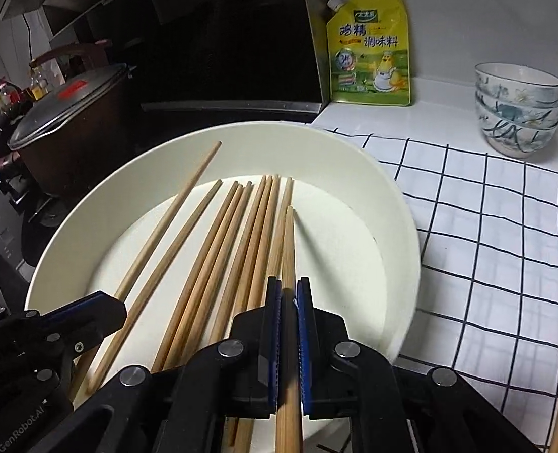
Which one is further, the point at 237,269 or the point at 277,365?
the point at 237,269

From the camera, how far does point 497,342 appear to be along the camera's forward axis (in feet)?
0.56

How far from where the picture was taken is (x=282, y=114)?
0.47 metres

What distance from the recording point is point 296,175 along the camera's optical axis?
0.29 metres

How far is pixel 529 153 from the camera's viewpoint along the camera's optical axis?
273mm

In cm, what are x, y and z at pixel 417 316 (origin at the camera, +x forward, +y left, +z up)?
(20.4, -10.1, -6.7)

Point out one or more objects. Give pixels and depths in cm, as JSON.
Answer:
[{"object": "bowl", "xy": [400, 226], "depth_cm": 17.5}, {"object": "checked cloth", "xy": [535, 257], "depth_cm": 20.5}]

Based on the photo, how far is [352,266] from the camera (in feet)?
0.72

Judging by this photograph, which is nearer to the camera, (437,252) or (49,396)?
(49,396)

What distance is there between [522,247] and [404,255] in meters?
0.16

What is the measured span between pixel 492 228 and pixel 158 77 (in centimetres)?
64.9

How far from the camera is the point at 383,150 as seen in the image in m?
0.33

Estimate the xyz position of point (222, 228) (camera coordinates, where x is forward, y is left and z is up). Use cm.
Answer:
(26.4, 4.8, -0.2)

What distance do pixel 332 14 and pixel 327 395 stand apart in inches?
19.59

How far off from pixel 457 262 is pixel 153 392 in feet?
0.79

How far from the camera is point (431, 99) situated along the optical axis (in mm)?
407

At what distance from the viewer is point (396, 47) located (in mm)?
370

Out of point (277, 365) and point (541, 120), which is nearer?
point (277, 365)
